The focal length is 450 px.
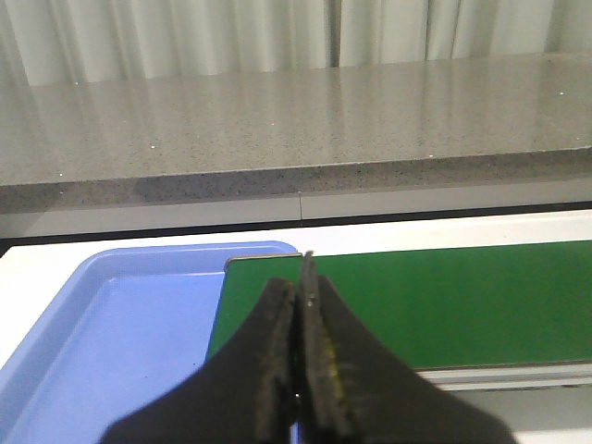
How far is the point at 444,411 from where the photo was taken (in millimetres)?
64

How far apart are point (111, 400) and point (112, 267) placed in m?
0.19

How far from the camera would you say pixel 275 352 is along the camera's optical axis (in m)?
0.08

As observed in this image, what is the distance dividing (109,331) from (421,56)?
3.000 feet

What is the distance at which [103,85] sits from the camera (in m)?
1.10

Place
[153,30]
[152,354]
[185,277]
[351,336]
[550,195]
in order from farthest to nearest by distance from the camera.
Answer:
[153,30], [550,195], [185,277], [152,354], [351,336]

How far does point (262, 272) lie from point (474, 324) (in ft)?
0.64

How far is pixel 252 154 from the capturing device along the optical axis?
647 mm

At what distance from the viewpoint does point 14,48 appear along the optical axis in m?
1.06

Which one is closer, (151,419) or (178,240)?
(151,419)

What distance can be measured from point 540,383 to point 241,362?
1.085 ft

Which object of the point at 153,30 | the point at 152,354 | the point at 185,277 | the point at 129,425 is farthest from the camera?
the point at 153,30

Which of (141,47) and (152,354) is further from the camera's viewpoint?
(141,47)

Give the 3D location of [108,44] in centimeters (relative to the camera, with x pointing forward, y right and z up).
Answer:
(105.1, -43.2, 36.0)

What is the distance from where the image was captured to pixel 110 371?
16.87 inches

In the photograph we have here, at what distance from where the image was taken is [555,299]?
0.38m

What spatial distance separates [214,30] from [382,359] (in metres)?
1.06

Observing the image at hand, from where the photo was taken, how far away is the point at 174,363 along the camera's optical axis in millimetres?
432

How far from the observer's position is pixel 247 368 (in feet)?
0.25

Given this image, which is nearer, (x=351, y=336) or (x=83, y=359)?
(x=351, y=336)

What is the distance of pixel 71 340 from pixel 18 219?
0.835ft

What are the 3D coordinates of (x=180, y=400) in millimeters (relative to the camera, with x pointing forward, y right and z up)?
(66, -17, -29)

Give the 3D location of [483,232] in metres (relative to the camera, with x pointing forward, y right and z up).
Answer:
(0.600, 0.245, -0.041)
